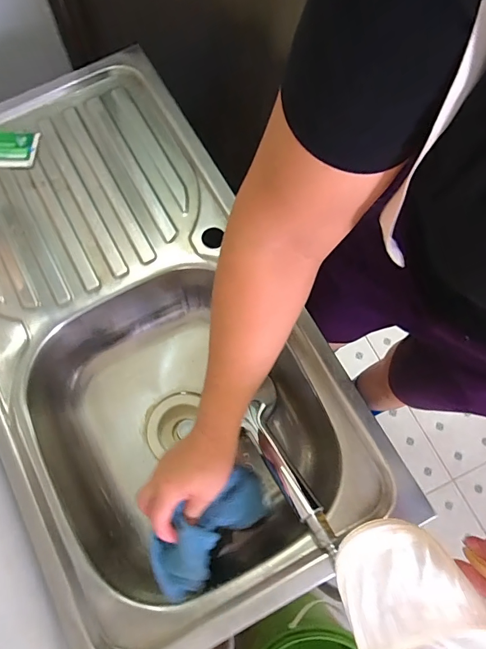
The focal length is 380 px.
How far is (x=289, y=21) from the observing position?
0.465 m

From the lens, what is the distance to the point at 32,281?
1.525 ft

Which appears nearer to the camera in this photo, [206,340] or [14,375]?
[14,375]

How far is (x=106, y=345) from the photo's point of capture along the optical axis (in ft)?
1.748

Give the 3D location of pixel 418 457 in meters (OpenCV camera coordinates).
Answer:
(0.491, 0.383, 1.093)

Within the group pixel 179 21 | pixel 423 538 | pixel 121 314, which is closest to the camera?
pixel 423 538

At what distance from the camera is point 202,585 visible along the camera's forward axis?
368 mm

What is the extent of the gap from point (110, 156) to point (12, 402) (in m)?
0.360

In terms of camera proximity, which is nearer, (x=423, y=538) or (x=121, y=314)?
(x=423, y=538)

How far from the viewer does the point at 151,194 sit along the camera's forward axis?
52.4cm

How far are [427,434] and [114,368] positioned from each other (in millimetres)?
968

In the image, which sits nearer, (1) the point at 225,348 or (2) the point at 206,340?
(1) the point at 225,348

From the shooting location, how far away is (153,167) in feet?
1.763

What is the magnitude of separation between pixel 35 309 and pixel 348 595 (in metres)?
0.448

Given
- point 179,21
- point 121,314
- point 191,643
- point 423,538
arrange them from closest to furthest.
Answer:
point 423,538 < point 191,643 < point 121,314 < point 179,21

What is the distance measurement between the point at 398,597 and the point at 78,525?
35.4 cm

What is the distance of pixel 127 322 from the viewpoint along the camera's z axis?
533 millimetres

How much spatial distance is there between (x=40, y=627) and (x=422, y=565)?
36.5 cm

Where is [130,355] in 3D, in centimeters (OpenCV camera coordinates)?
(-16.6, 4.8, 53.4)

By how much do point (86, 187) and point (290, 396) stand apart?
0.401 metres

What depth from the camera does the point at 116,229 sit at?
0.503 meters

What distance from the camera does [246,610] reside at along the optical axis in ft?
1.168

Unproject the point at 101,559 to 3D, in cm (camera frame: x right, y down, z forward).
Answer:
(-16.6, 27.5, 40.2)
